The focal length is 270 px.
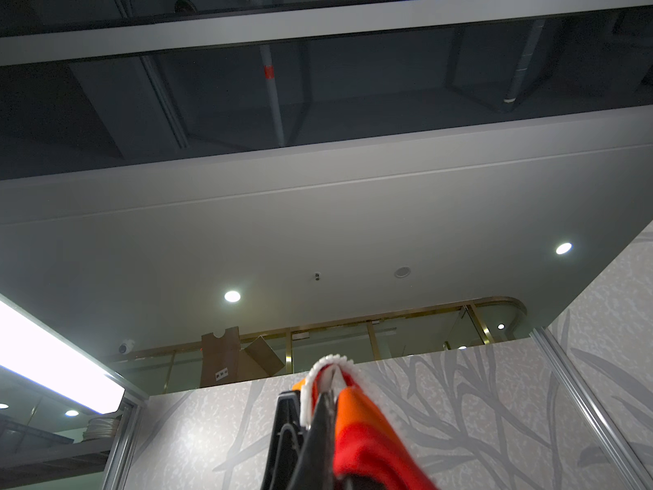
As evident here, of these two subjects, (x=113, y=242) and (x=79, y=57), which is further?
(x=113, y=242)

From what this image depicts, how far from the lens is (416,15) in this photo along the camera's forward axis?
1.12 metres

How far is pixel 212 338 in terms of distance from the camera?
1.99m

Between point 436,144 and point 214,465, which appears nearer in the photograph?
point 214,465

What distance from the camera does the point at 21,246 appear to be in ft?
5.51

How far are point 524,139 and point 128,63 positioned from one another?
2192 mm

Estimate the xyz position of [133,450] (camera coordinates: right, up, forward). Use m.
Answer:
(-0.423, -0.423, 0.612)

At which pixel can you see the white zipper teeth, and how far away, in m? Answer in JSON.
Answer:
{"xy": [327, 364], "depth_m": 0.133}

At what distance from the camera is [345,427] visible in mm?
73

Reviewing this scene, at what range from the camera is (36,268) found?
1.80 metres

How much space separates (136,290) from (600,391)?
2.46m

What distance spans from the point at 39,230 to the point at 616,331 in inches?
97.74

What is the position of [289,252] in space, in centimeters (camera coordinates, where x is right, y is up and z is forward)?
(-26.3, -5.5, 196.6)

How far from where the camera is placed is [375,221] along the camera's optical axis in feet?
6.11

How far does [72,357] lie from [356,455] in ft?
2.09

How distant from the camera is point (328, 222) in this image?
1.82 m

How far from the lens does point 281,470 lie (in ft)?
0.40

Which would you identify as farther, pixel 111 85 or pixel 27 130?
pixel 27 130
